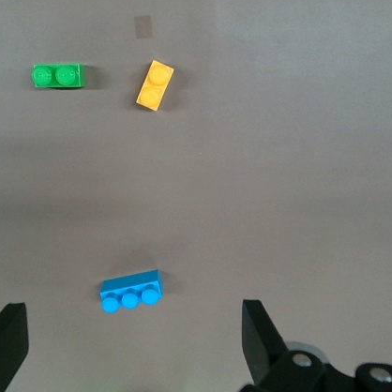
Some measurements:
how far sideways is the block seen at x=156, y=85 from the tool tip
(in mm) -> About 5 mm right, I think.
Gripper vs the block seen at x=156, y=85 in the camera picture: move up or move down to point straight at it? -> Needs to go up.
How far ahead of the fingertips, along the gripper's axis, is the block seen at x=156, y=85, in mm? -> Approx. 343 mm.
